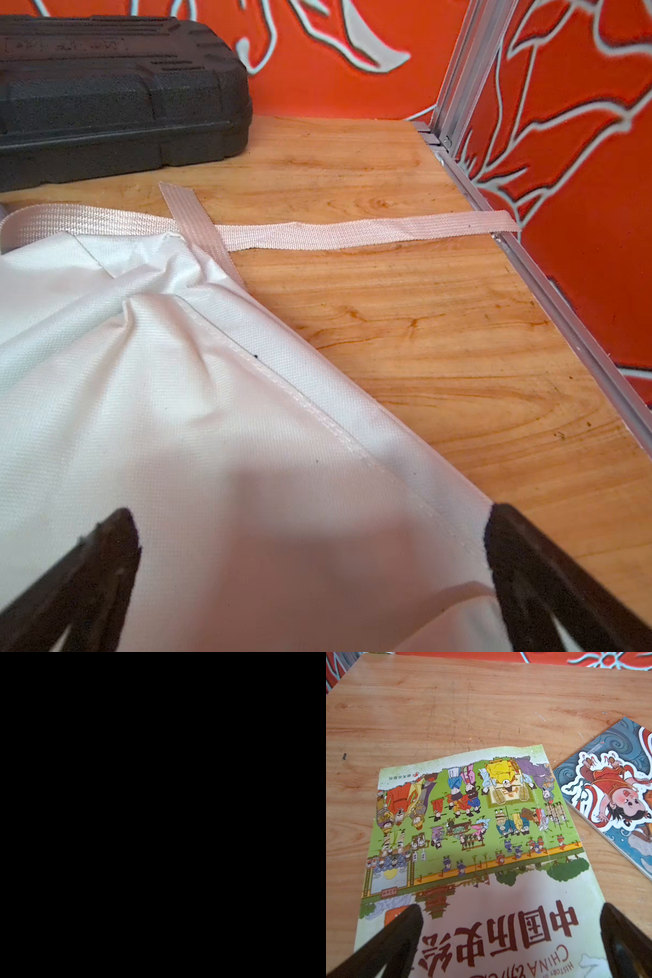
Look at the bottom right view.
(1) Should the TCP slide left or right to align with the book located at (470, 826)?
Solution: left
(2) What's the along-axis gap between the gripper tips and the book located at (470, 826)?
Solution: 8.7 cm
